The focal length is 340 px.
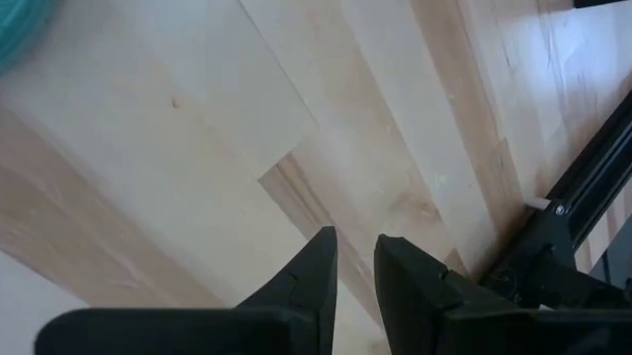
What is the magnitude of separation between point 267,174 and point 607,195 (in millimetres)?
385

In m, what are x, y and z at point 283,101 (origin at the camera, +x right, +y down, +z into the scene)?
(-0.016, -0.038, 0.168)

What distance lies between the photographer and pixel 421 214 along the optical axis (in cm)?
24.0

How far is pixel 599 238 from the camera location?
1.344 feet

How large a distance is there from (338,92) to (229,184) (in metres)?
0.076

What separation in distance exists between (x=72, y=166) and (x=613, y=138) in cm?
45.9

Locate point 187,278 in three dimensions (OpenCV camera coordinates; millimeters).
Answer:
(-62, 49, 164)

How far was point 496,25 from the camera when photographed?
23.4 cm

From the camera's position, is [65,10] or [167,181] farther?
[167,181]

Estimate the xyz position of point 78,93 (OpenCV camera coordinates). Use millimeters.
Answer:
(-89, -31, 127)

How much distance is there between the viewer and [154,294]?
0.518 feet

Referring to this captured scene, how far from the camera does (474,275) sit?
29.3cm

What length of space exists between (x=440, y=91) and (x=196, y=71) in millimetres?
154

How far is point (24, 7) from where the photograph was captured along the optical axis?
11.3 centimetres

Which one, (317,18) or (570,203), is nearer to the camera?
(317,18)

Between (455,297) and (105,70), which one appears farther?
(105,70)

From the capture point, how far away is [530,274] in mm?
273

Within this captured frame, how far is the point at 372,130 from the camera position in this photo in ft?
0.657

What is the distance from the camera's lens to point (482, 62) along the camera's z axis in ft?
0.774

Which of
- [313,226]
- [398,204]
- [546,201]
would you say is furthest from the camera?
[546,201]

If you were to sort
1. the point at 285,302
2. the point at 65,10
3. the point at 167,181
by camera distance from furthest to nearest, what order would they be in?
the point at 167,181
the point at 65,10
the point at 285,302

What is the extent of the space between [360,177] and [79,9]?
15.1 cm

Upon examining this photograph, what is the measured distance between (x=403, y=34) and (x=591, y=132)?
283 millimetres
